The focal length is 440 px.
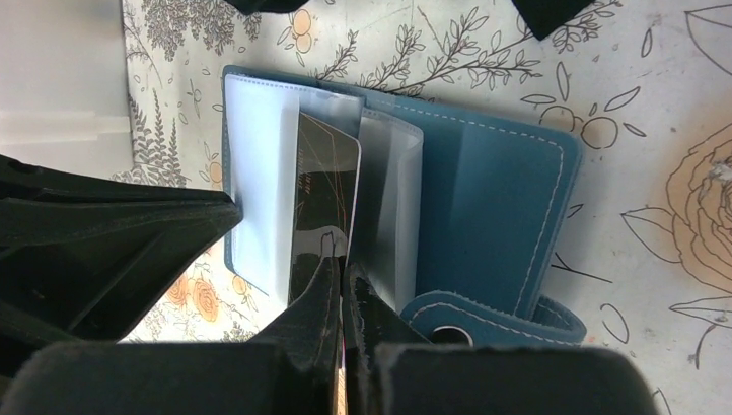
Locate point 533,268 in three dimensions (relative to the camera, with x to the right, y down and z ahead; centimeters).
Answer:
(4.5, 1.6, 12.0)

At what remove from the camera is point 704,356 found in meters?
0.105

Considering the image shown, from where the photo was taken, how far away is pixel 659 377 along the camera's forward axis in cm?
11.2

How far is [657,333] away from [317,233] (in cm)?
10.3

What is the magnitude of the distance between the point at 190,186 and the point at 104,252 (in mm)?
93

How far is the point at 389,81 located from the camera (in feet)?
0.490

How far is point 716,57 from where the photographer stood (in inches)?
3.78

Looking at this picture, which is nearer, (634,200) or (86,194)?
(634,200)

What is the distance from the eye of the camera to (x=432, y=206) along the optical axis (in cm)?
13.9

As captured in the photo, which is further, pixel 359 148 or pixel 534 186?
pixel 359 148

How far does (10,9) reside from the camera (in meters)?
0.220

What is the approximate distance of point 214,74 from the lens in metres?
0.215

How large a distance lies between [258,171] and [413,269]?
0.268 ft

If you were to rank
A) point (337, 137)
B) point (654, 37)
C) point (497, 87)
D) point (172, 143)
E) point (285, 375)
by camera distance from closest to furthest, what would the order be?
point (285, 375), point (654, 37), point (497, 87), point (337, 137), point (172, 143)

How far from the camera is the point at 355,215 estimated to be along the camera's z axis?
0.480 feet

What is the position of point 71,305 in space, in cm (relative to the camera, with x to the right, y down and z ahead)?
(-10.9, 3.6, 15.6)

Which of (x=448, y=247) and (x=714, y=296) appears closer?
(x=714, y=296)

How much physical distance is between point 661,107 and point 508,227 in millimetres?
45

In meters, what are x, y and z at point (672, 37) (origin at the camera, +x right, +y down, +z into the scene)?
(0.068, -0.038, 0.100)

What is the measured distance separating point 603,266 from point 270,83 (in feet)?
0.418

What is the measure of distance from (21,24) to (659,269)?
0.992 feet

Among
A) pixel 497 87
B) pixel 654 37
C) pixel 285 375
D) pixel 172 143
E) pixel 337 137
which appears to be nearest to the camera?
pixel 285 375

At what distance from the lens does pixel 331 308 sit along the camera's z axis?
0.097m
